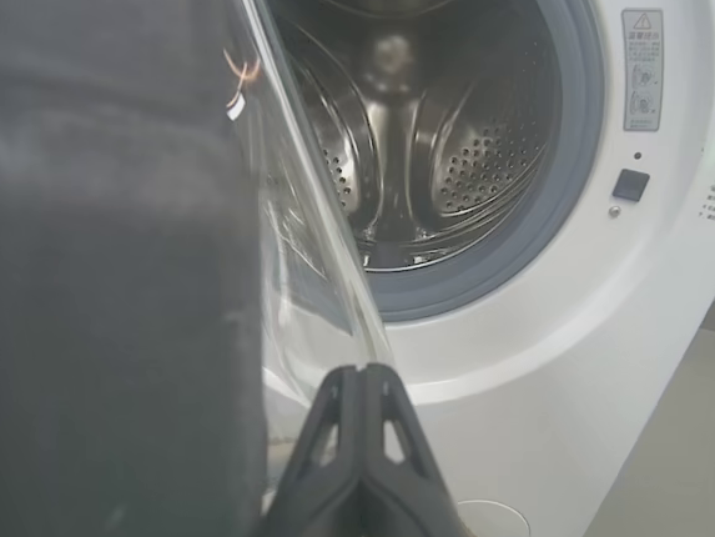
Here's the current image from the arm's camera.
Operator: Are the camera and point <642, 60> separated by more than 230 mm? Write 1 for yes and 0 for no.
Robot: 1
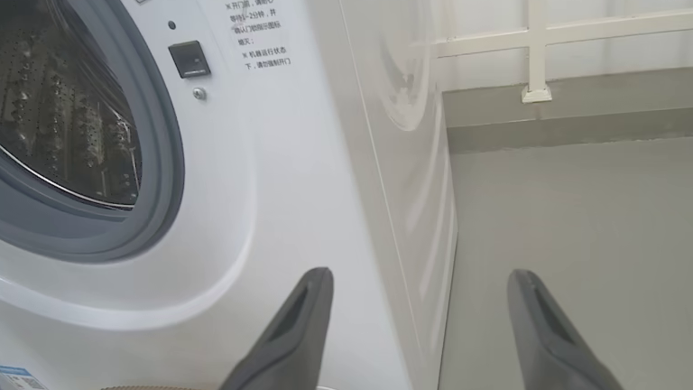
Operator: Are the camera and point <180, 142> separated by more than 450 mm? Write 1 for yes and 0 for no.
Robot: 0
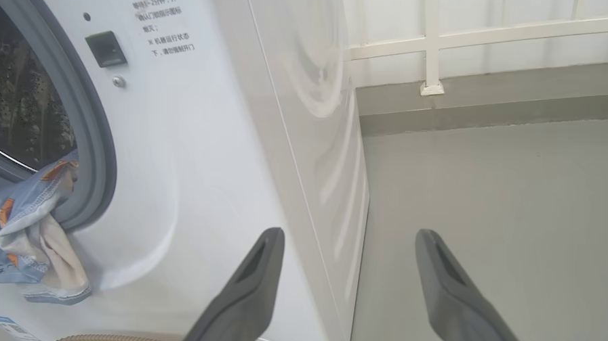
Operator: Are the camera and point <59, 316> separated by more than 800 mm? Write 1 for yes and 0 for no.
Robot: 0
